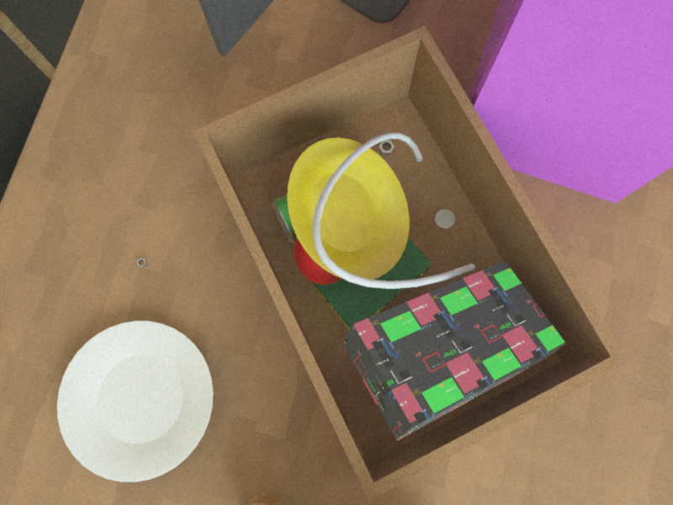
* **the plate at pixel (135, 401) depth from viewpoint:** 61.4 cm
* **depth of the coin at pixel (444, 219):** 65.5 cm
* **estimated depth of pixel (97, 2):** 73.0 cm
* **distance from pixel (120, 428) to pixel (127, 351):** 8.2 cm
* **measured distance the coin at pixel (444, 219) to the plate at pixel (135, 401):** 40.1 cm
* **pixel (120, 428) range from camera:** 60.8 cm
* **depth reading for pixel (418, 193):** 66.4 cm
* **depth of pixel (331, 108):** 62.8 cm
